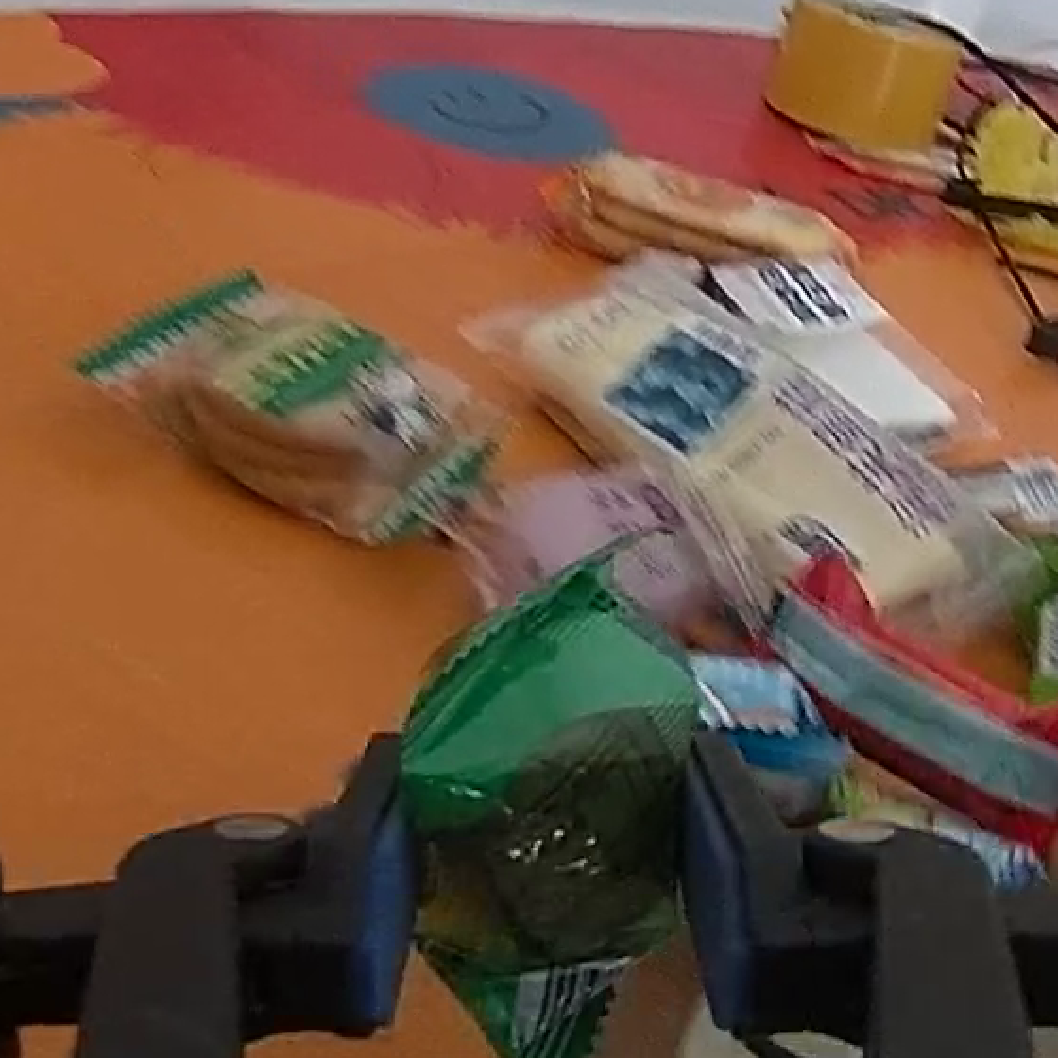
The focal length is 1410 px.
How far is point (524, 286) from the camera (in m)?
0.398
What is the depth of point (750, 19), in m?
1.200
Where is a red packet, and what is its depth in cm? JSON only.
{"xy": [936, 713], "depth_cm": 24.5}
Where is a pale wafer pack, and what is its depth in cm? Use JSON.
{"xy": [747, 420], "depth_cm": 30.4}
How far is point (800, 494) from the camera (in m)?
0.289
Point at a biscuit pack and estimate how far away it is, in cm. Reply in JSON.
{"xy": [293, 420], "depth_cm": 27.9}
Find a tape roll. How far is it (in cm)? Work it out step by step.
Position in the image: (860, 61)
Edges: (776, 52), (945, 106)
Apparent size = sqrt((945 - 776)^2 + (106 - 52)^2) = 177 px
Real size ≈ 7.7 cm
Depth = focal length * real size / apparent size = 1410 * 7.7 / 177 = 61.3 cm
